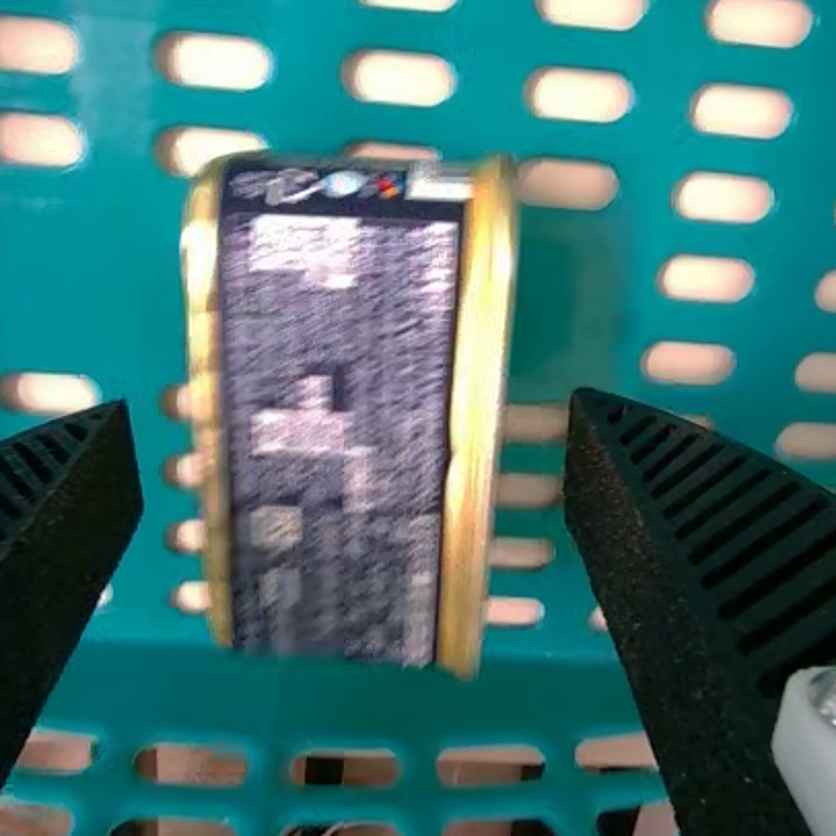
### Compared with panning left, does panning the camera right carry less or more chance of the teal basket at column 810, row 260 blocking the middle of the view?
more

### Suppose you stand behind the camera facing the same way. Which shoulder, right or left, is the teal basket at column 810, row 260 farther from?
left

